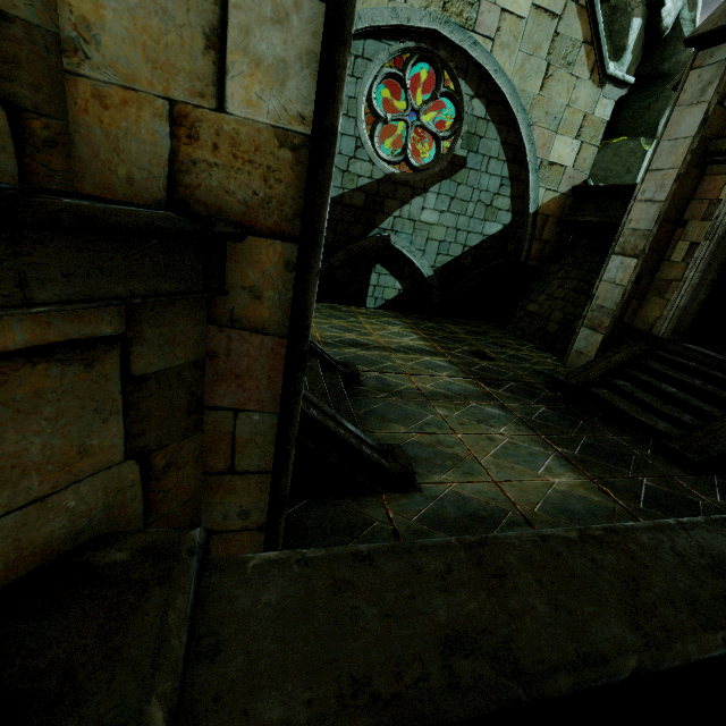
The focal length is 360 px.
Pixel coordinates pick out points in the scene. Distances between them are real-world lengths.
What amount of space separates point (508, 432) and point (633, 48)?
59.0 feet

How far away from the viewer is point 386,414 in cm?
504

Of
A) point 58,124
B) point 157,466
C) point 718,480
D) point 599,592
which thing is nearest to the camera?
point 58,124

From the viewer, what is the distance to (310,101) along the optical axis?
4.63 ft

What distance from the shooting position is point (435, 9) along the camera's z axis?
837 centimetres

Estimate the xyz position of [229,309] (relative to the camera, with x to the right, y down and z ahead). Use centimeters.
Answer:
(-61, -25, 165)

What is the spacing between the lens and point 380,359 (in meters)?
7.04

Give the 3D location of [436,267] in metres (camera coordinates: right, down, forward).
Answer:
(2.22, -2.90, 10.99)

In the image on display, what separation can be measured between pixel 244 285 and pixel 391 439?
327 cm

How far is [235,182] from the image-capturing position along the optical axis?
146cm

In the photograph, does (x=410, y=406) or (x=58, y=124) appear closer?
(x=58, y=124)

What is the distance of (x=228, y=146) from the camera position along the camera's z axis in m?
1.41

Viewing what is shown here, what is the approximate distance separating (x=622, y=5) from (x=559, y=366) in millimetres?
14392

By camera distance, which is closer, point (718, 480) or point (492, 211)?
point (718, 480)

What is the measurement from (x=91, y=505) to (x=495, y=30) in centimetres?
1216

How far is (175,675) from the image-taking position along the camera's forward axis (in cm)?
116

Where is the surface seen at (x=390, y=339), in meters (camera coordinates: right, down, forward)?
(0.64, -0.53, 8.34)

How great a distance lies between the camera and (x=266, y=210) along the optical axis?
153 centimetres

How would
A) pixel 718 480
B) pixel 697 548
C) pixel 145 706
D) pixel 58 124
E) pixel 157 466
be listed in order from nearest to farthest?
pixel 145 706 → pixel 58 124 → pixel 157 466 → pixel 697 548 → pixel 718 480

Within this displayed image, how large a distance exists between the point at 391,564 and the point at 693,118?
9434 mm

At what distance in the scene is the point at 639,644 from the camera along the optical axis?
1588mm

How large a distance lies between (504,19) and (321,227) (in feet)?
36.7
